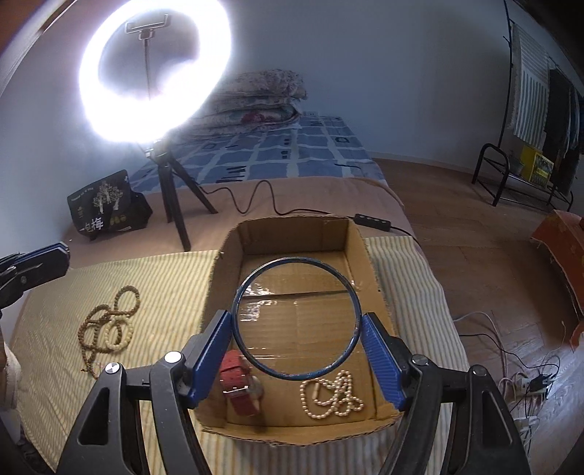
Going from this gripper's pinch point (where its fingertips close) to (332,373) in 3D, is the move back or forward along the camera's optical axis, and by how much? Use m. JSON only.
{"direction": "forward", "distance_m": 0.082}

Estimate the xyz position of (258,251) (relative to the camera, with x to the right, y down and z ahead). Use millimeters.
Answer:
(-53, -4, 339)

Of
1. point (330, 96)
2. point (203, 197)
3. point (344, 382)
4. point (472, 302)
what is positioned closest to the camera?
point (344, 382)

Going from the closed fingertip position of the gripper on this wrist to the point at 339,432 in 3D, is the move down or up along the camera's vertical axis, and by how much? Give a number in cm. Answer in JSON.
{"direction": "down", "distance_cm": 11.1}

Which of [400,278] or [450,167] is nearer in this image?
[400,278]

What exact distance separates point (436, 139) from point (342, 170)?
1.41 meters

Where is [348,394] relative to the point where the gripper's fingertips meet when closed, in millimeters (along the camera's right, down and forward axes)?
(54, 104, 59)

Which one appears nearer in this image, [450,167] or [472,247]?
[472,247]

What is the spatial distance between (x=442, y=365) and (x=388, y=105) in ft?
5.43

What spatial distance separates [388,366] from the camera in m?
0.07

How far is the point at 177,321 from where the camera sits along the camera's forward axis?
26.7 cm

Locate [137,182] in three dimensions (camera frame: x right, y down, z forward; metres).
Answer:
(-0.621, -0.281, 0.700)

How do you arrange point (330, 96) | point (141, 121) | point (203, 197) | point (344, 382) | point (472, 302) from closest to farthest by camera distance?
point (344, 382) < point (141, 121) < point (203, 197) < point (472, 302) < point (330, 96)

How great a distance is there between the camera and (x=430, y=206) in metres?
1.05

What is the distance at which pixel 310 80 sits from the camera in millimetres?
1174

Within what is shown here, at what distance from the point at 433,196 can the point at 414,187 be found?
0.14 meters

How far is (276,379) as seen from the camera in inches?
8.29

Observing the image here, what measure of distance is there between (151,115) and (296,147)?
60.4 centimetres

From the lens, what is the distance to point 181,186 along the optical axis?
587 mm

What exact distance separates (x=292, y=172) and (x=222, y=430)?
0.60 metres

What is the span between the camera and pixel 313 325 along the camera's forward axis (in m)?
0.26

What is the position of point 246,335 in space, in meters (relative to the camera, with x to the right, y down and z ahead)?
(-0.056, 0.097, 0.252)

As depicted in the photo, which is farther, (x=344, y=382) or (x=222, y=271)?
(x=222, y=271)

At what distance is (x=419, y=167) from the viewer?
1449 mm

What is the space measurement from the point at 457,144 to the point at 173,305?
81.99 inches

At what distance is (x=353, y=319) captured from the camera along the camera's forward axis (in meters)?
0.26

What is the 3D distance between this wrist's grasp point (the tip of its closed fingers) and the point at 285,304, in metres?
0.15
